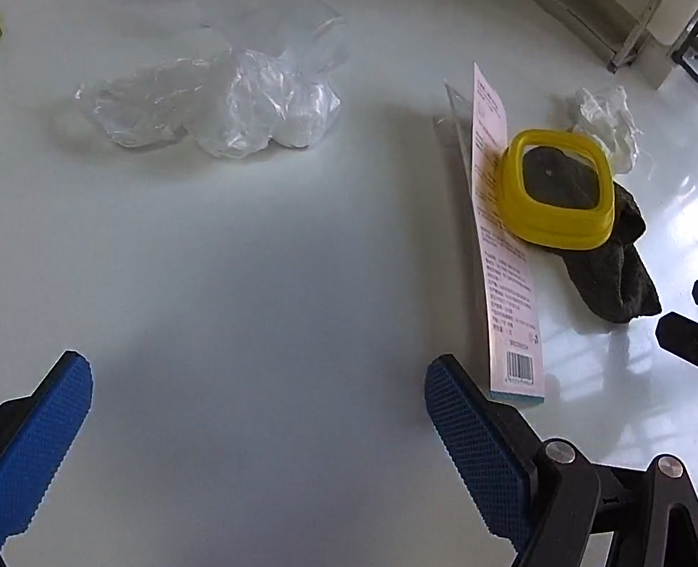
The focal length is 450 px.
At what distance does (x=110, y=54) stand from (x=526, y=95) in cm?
31.3

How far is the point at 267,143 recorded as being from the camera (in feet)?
0.682

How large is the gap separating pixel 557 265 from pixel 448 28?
22.3 cm

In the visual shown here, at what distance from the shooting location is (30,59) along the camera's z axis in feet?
0.706

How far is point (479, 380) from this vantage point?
204 mm

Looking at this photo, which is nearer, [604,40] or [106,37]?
[106,37]

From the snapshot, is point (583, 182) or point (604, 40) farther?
point (604, 40)

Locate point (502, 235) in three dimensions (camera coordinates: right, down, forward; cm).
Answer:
(8.1, -2.3, 22.3)

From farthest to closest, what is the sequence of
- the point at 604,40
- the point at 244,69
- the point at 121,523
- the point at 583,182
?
the point at 604,40 > the point at 583,182 > the point at 244,69 > the point at 121,523

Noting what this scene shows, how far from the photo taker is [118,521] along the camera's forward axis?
0.140 m

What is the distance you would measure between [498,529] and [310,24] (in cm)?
26.1

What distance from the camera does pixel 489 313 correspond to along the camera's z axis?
19.2cm

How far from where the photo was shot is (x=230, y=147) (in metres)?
0.195

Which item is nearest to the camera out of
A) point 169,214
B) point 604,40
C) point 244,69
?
point 244,69

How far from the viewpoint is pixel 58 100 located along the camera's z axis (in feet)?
0.681

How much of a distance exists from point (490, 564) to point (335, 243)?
17.4 cm

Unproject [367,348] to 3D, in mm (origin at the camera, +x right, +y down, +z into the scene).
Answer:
(9, 29, 197)

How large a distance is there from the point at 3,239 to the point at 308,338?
0.515ft

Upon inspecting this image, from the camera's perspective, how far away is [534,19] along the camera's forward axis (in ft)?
1.283

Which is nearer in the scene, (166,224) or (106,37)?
(166,224)

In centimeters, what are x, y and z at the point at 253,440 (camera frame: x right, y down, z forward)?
(-3.6, 6.4, 16.9)

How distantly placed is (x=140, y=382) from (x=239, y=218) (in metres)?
0.090

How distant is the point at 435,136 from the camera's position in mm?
264
